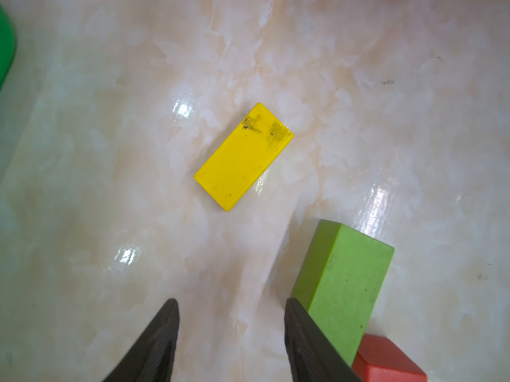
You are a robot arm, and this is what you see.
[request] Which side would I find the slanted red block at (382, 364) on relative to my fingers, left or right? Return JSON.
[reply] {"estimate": "right"}
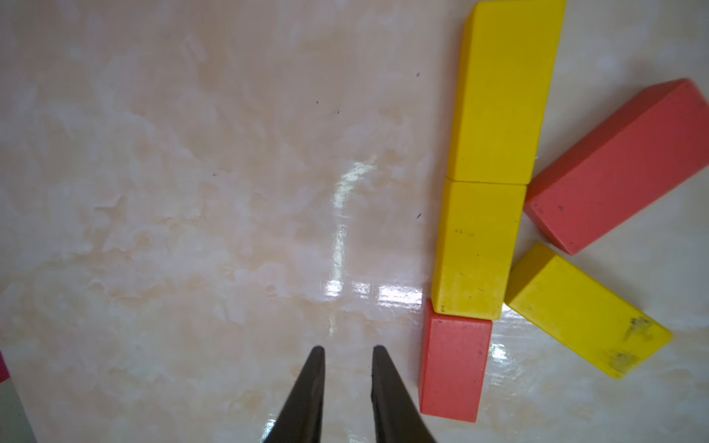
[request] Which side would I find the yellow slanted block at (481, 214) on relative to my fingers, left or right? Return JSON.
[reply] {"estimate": "right"}
